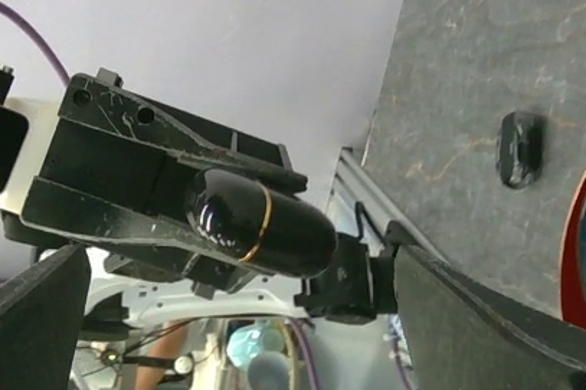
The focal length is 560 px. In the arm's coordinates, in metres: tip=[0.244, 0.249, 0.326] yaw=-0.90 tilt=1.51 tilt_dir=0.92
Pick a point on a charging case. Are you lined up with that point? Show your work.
Charging case: at (259, 220)
Going straight down, the gripper lands: right of the picture
Error right in the picture ≈ -0.003 m
Error up in the picture ≈ 0.012 m
Picture right, in the arm's axes = (cos(yaw), sin(yaw)) = (cos(-0.90), sin(-0.90)) = (0.622, -0.783)
Picture up, in the arm's axes = (-sin(yaw), cos(yaw)) = (0.783, 0.622)
Move = error right × picture right + error up × picture up = -0.003 × (0.622, -0.783) + 0.012 × (0.783, 0.622) = (0.008, 0.010) m
Goal = tip + move = (0.244, 0.249) + (0.008, 0.010) = (0.252, 0.259) m
Distance to move = √(0.008² + 0.010²) = 0.013 m
Lined up (within 0.02 m)? 0.013 < 0.02, so yes
